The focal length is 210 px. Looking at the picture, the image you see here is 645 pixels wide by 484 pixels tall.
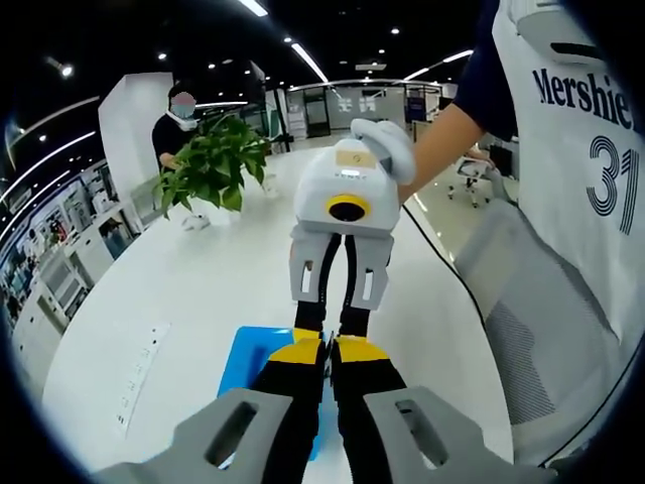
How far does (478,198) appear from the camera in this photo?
2.174 meters

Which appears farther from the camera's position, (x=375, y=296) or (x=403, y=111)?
(x=403, y=111)

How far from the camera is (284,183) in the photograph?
933 mm

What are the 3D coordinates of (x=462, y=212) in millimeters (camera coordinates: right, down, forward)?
(1479, -338, 1966)

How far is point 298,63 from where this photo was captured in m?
3.768

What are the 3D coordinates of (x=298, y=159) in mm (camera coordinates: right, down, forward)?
(-181, -550, 1322)

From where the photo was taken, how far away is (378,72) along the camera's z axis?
4507 millimetres

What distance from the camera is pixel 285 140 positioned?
1.683 meters

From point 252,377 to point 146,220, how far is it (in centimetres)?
234.7

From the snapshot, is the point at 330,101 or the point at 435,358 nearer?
the point at 435,358

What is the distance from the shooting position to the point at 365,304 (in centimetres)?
16.1

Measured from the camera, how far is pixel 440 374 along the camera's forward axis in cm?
21.5

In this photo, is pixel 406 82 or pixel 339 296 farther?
pixel 406 82

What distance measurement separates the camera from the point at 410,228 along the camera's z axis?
508mm

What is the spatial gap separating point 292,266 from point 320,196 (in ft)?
0.231

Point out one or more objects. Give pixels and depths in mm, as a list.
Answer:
- potted plant [214,162]: 467 mm

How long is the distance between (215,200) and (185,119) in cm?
111.3

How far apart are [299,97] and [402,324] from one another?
6.976 m
